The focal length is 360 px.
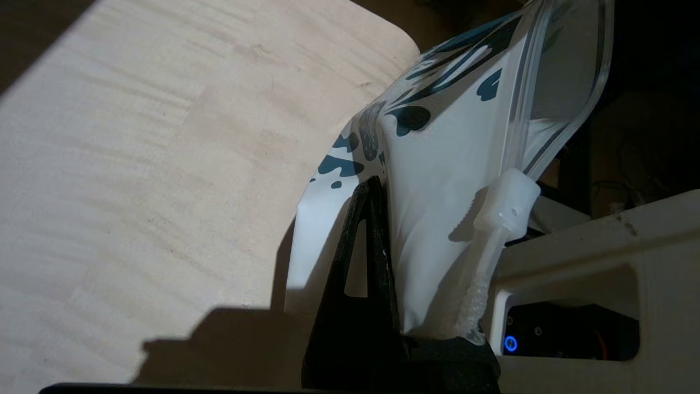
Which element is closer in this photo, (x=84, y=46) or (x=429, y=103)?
(x=429, y=103)

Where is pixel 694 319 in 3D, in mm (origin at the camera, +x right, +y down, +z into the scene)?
(180, 61, 182)

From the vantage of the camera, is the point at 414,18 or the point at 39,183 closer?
the point at 39,183

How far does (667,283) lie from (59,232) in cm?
32.3

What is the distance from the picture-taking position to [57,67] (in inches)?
7.49

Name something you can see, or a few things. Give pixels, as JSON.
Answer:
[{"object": "white zip slider", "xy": [508, 202]}, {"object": "bag", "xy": [438, 219]}]

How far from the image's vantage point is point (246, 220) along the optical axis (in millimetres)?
195

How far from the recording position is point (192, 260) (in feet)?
0.589

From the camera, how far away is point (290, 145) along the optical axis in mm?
218

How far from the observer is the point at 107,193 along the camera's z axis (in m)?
0.177

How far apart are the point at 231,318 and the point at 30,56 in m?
0.176

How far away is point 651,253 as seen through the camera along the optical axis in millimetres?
216

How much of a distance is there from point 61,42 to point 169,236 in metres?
0.127

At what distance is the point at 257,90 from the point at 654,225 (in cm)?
26.5

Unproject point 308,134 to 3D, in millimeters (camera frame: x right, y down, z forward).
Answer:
(-25, -43, 225)

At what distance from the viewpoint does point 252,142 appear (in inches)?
8.32

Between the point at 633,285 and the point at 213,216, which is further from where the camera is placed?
the point at 633,285

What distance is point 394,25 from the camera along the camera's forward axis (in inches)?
11.08
